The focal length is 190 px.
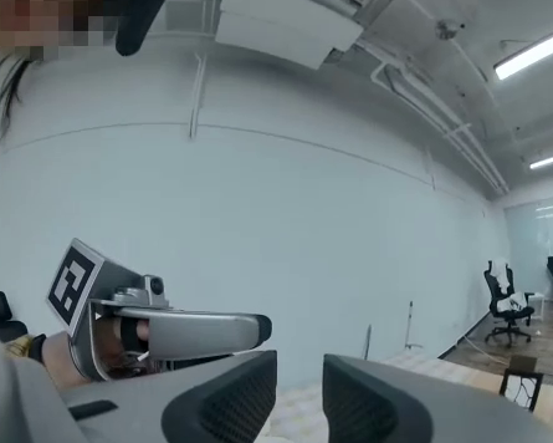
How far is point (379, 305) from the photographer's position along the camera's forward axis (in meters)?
1.275

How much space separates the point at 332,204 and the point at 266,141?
65.4 centimetres

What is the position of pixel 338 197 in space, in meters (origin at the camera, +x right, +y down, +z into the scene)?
(0.467, -0.193, 1.387)

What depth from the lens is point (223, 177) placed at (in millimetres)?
1173

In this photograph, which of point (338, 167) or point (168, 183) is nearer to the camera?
point (168, 183)

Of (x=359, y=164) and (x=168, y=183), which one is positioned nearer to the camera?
(x=168, y=183)

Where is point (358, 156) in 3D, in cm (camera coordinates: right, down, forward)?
(71.1, -60.1, 156.7)

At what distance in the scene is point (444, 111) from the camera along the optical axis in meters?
1.496

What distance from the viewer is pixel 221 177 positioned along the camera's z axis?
1.171 m

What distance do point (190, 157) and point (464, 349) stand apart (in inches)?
141.09

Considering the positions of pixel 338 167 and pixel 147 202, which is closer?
pixel 147 202

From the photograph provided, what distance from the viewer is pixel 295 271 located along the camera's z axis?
3.765 feet

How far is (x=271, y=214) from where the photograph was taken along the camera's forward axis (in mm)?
1199

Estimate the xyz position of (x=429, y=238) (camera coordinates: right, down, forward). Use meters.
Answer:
(1.679, 0.130, 1.679)

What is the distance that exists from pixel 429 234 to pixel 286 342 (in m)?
1.898

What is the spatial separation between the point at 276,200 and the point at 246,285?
1.846 ft

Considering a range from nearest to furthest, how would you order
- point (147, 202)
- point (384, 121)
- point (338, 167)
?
point (147, 202) → point (338, 167) → point (384, 121)

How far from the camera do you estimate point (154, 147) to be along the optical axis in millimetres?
1101

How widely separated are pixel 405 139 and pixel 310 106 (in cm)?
132.3

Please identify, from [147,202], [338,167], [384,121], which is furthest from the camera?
[384,121]

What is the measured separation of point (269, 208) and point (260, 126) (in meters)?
0.625

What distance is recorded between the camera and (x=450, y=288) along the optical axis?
166.6 centimetres

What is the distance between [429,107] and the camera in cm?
153.7
